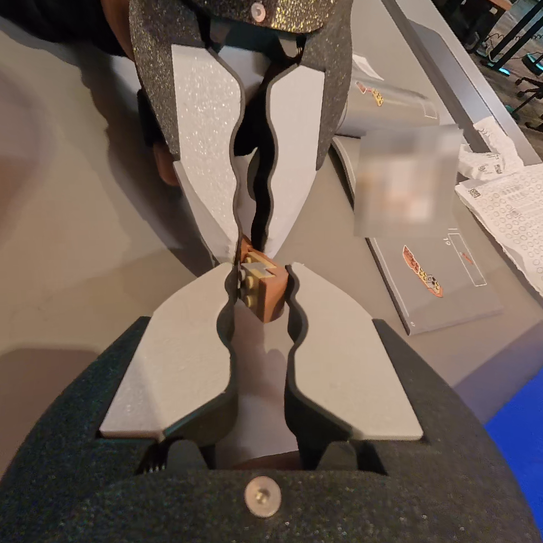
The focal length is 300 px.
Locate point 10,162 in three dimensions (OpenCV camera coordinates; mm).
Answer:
(-138, -57, 159)

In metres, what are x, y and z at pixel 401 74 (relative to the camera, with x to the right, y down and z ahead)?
(0.174, -0.263, 0.429)

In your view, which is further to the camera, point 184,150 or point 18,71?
point 18,71

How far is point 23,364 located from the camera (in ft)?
0.398

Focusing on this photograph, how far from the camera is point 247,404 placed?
0.151 metres

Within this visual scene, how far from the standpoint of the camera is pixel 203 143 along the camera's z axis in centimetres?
12.7

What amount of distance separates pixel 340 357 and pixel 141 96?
0.160 metres

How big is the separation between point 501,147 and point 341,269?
11.48 inches

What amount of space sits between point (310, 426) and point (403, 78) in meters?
0.492

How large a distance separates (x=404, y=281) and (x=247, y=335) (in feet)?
0.462

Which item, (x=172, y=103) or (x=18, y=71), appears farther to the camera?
(x=18, y=71)

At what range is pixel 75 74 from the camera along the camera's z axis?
0.668 feet

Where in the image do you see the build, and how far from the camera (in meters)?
[264,291], 0.119 meters

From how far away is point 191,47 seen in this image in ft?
0.394

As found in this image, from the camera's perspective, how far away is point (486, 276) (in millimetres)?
292

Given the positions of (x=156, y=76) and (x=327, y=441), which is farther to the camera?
(x=156, y=76)

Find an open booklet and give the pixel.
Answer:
(439,279)

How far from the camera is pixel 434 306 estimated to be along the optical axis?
0.789 ft

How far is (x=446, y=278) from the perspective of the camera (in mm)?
263
